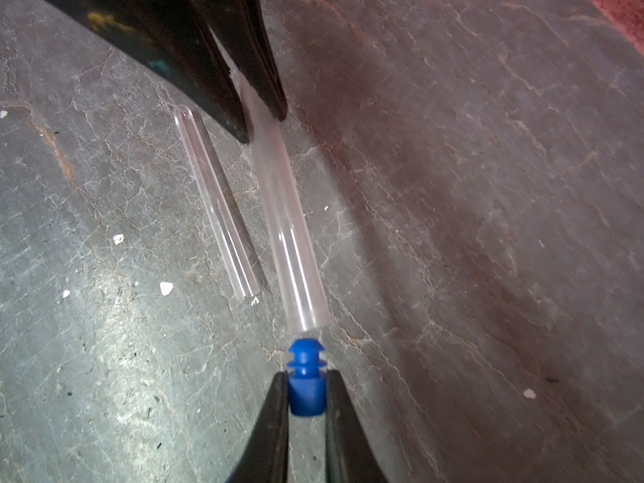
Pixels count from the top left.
Seen from the camera, of the blue stopper near (303,355) and the table near (463,250) the further one is the table.
The z-distance from the camera to the surface at (535,404) is 7 inches.
In the depth comparison of the surface at (71,39) and the surface at (393,356), the closer one is the surface at (393,356).
From the lens, the surface at (424,426) is about 7 inches away.
